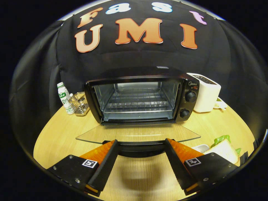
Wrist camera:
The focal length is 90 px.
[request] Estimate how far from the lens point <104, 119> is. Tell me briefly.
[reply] 28.6 cm, roughly.
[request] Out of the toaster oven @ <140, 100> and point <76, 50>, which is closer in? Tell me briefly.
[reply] It's the toaster oven @ <140, 100>.
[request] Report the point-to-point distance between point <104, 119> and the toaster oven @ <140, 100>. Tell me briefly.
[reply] Looks like 17.1 cm.
